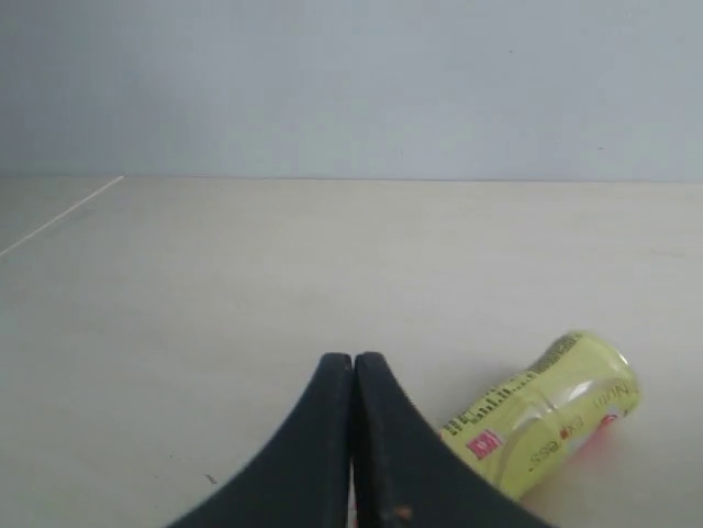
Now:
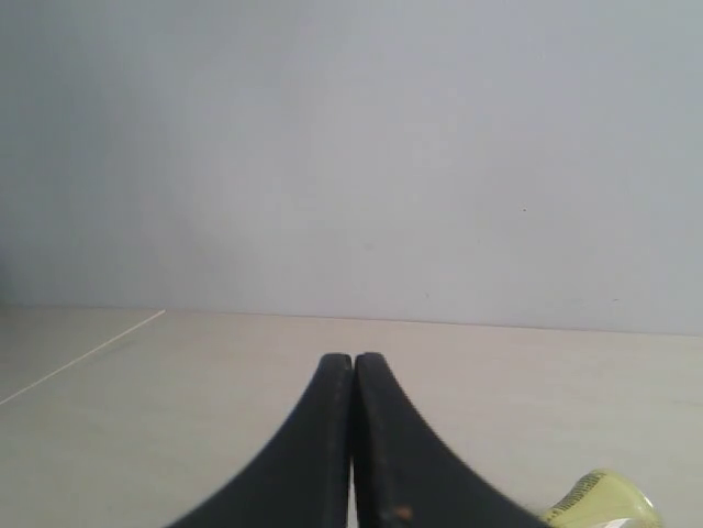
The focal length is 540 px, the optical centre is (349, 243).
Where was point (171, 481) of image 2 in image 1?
[145, 353]
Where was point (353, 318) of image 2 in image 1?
[322, 178]
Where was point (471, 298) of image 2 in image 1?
[446, 152]
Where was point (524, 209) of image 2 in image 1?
[507, 49]
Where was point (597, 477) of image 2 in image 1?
[573, 340]
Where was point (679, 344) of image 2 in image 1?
[659, 191]
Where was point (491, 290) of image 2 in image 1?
[467, 143]
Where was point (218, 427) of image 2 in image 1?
[188, 298]
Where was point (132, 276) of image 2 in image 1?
[80, 141]
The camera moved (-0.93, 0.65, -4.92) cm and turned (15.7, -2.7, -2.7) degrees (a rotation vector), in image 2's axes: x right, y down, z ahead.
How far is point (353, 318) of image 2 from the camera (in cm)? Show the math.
Same point in image 1: (322, 178)
Lens distortion: small
Corrected for the turn = (322, 178) rotated by (-15.7, 2.7, 2.7) degrees = (347, 326)
Shift in y = 326 − 318 = 8 px, too small to triangulate
Depth ≈ 88.3 cm
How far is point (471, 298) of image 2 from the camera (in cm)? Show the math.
Same point in image 1: (446, 152)
Lens distortion: small
Corrected for the turn = (446, 152) rotated by (-15.7, 2.7, 2.7) degrees = (473, 306)
Shift in y = 306 − 298 = 8 px, too small to triangulate
Depth ≈ 76.9 cm
